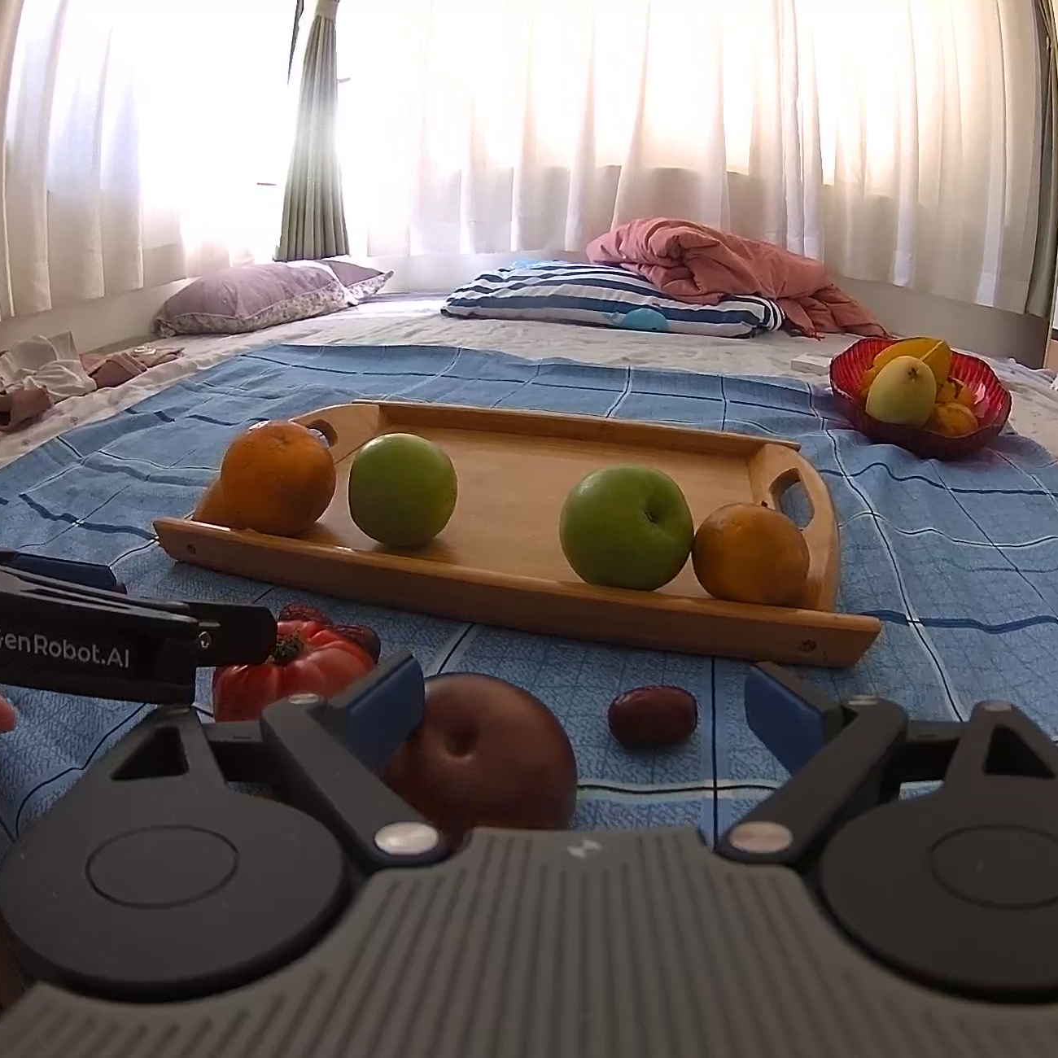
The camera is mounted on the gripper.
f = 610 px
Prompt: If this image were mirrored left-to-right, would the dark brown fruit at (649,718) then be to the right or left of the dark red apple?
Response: left

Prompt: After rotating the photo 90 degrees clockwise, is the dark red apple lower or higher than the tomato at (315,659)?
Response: lower

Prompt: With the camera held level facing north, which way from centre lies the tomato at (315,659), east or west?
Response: west

